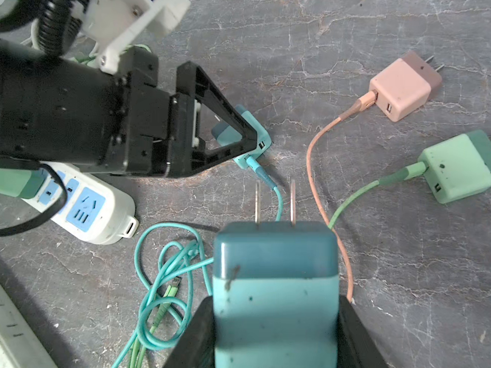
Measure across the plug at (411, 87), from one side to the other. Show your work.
True span ≈ 4.4 cm
Opposite edges: (392, 63), (423, 103)
Span in pixels = sqrt((423 - 392)^2 + (103 - 63)^2) = 51 px
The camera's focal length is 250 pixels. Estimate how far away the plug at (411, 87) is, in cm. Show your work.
Distance = focal length * true span / span in pixels = 250 * 4.4 / 51 = 21.6 cm
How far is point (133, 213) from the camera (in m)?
0.265
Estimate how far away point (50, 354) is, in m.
0.236
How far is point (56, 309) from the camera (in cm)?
25.1
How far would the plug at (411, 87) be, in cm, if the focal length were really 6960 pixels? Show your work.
Distance = focal length * true span / span in pixels = 6960 * 4.4 / 51 = 600.5 cm
